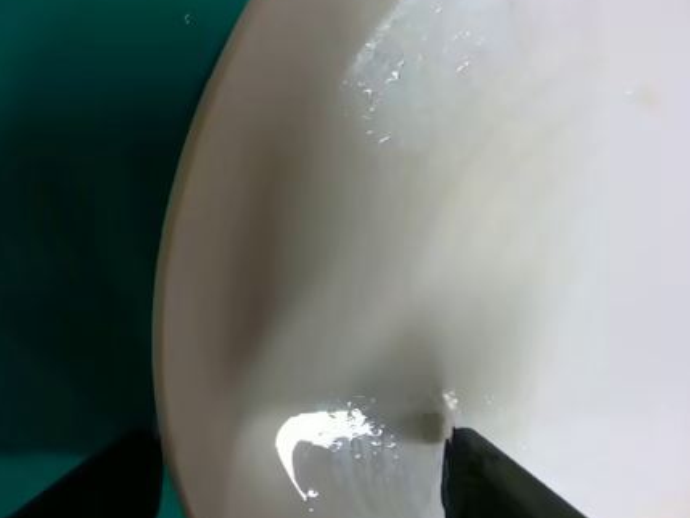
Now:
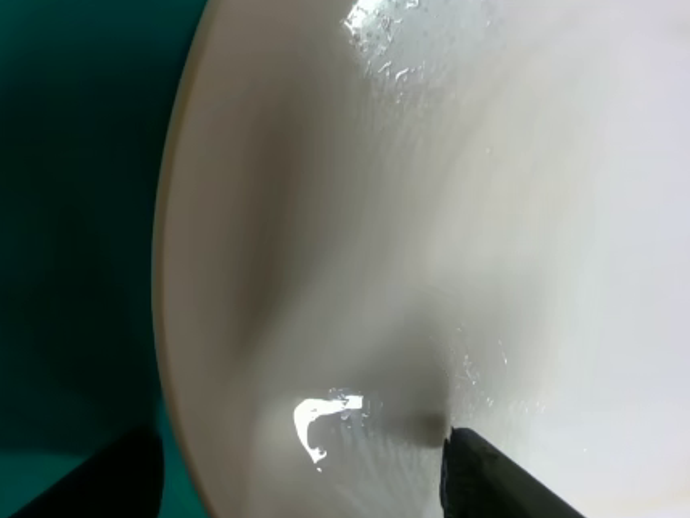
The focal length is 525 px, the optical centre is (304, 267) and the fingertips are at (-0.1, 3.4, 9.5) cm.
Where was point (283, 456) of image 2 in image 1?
[273, 483]
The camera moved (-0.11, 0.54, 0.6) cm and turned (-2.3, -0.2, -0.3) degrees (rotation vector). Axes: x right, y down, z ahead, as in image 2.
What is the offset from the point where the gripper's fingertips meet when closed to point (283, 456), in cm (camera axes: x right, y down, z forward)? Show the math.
Match in image 1: (273, 483)
Lens distortion: small
With the camera's turn undone = (273, 483) rotated by (2.3, 0.2, 0.3) degrees = (274, 459)
Disparity in x = 274 − 283 = -9 px, too small to triangulate
Depth ≈ 9.4 cm
Right of the camera = (x − centre x) × depth / focal length = (283 − 304) × 9.4 / 525 = -0.4 cm
Down from the camera = (y − centre y) × depth / focal length = (456 − 267) × 9.4 / 525 = 3.4 cm
Offset = (right, down, depth) − fingertips = (-0.4, 3.4, 9.4) − (-0.1, 3.4, 9.5) = (-0.3, 0.0, -0.1) cm
Between the fingers? yes
